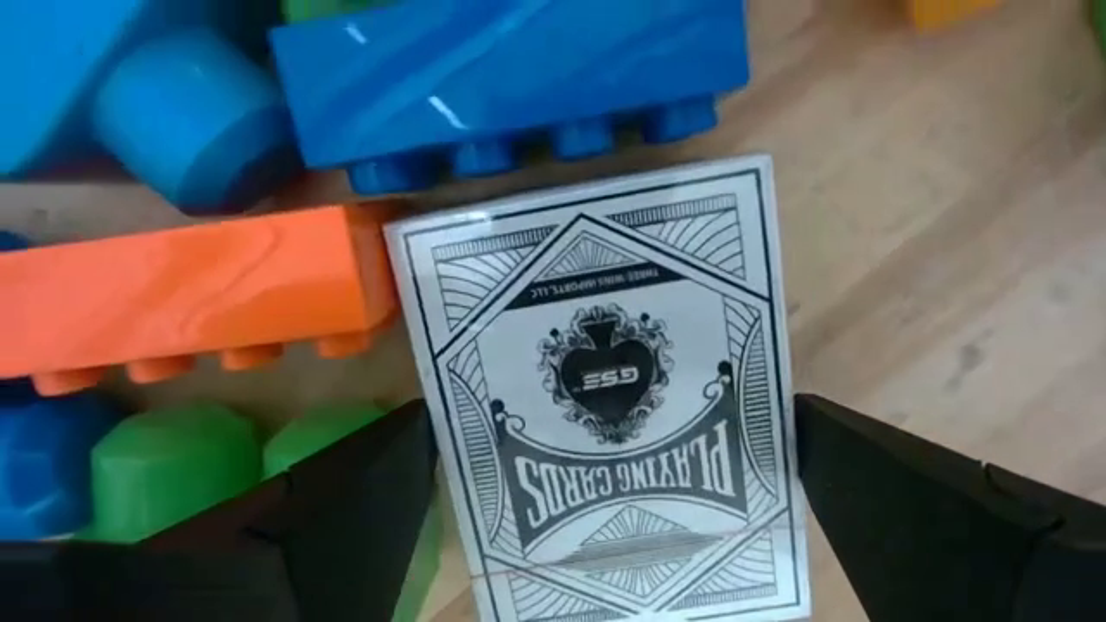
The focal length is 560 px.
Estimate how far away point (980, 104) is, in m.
0.104
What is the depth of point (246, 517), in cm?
6.2
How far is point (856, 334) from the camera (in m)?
0.115
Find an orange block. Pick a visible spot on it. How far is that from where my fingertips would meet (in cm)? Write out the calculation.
Where the fingertips would meet: at (609, 415), depth ≈ 11.0 cm
Orange block: at (182, 311), depth ≈ 8.5 cm
Ahead = object depth − fingertip depth = 8.5 − 11.0 = -2.5 cm
Right of the fingertips ≈ -6.7 cm
Down from the fingertips ≈ -2.0 cm
Straight-line distance = √(ahead² + right² + down²) = √((-2.5)² + (-6.7)² + (-2.0)²) = 7.4 cm
